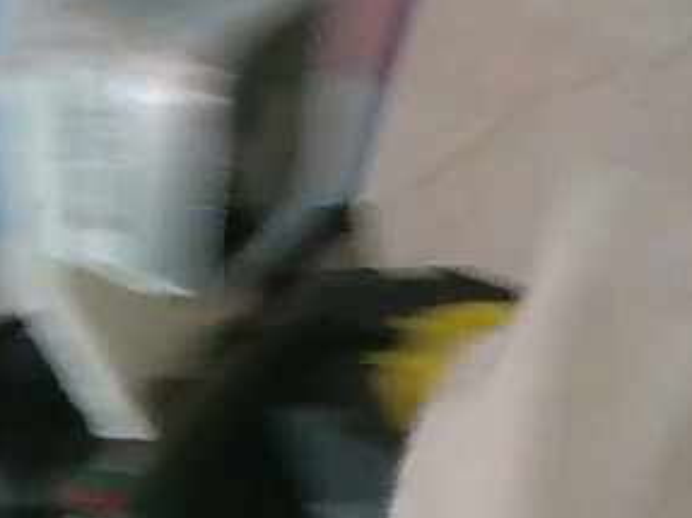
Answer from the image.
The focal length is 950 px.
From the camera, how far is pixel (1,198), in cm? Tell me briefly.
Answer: Estimated at 67 centimetres.
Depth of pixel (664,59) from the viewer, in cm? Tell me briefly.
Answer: That's 40 centimetres.
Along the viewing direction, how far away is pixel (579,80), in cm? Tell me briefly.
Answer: 46 centimetres or so.
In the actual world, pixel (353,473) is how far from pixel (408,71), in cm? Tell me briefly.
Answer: Somewhere around 52 centimetres.
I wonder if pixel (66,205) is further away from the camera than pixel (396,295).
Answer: no
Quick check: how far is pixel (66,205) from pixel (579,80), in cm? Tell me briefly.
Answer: Estimated: 36 centimetres.
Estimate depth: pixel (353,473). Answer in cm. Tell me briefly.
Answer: Pixel (353,473) sits about 15 centimetres away.
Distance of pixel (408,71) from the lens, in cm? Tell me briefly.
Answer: Roughly 64 centimetres.
